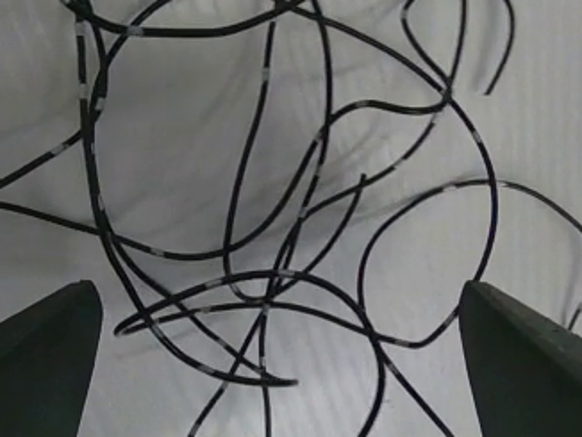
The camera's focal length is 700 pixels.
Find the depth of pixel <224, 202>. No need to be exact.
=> ~7 inches
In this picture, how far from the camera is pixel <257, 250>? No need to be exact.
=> ~7 inches
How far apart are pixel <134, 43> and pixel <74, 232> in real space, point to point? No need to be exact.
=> ~2 inches
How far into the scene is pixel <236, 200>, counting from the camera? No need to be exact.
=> ~7 inches
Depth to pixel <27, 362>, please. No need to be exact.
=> ~4 inches
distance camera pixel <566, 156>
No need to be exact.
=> ~8 inches
